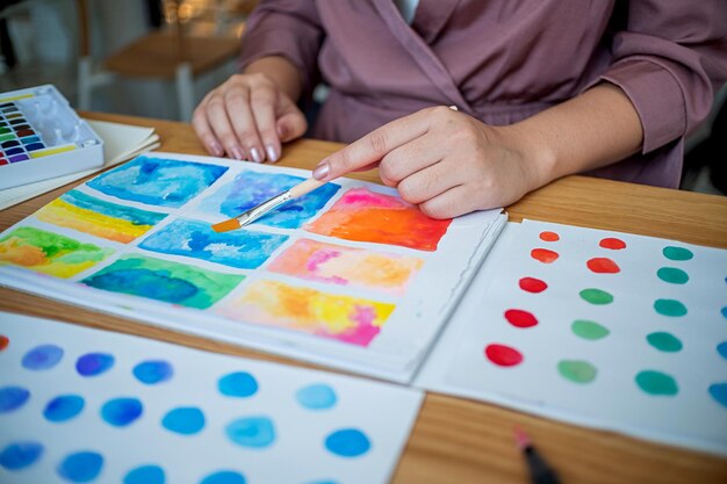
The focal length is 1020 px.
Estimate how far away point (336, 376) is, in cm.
59.2
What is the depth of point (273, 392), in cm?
58.4
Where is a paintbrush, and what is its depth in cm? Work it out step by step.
Location: (267, 206)
Edge pixels: (215, 231), (324, 181)
Apparent size = √((324 − 215)² + (231 − 181)²) = 120 px
Physical size ≈ 8.7 cm
Depth = focal length × physical size / apparent size = 1020 × 8.7 / 120 = 74.0 cm
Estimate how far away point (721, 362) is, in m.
0.599
